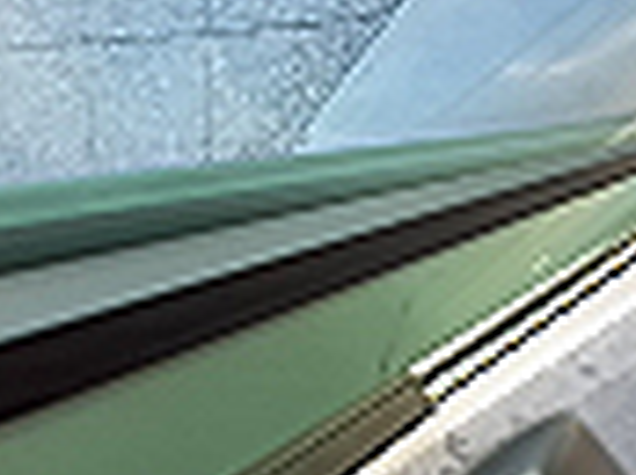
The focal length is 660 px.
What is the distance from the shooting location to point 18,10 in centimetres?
146.7

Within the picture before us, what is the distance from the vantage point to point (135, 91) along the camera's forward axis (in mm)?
1329

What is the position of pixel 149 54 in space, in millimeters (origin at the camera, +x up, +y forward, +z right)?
(349, 1276, -317)

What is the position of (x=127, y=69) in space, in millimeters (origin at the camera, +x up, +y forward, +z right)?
(332, 1325, -370)

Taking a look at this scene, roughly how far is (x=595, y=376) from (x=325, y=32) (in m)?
0.73

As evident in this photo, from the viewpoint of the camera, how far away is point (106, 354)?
157 mm

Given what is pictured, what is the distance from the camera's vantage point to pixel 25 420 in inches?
5.72

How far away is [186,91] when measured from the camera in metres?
1.25

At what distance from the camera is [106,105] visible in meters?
1.39

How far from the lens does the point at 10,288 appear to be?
0.17m

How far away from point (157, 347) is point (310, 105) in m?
0.98

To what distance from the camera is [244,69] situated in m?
1.15

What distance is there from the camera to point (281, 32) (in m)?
1.09

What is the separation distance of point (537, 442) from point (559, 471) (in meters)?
0.01

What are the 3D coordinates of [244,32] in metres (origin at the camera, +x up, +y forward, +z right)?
(0.351, 1.130, -0.123)
